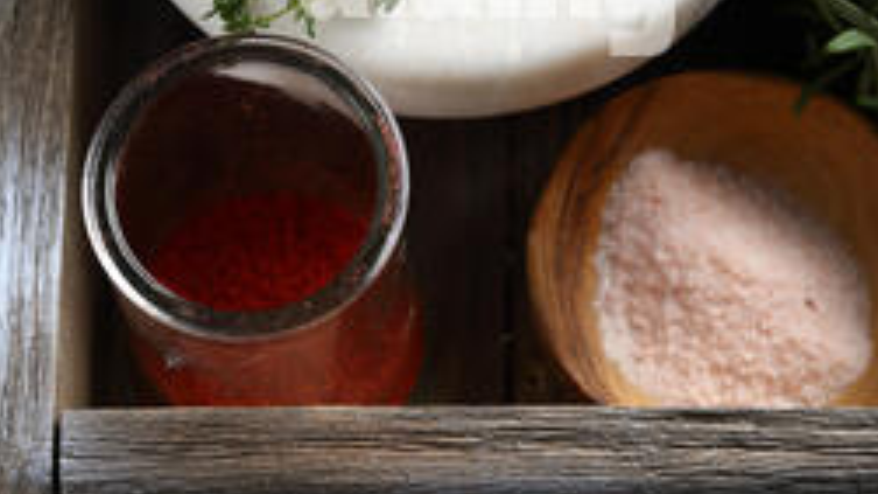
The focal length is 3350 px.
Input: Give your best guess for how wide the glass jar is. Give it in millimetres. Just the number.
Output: 64
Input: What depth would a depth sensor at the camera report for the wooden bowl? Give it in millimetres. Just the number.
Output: 719
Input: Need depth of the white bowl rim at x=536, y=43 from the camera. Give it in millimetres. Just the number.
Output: 662
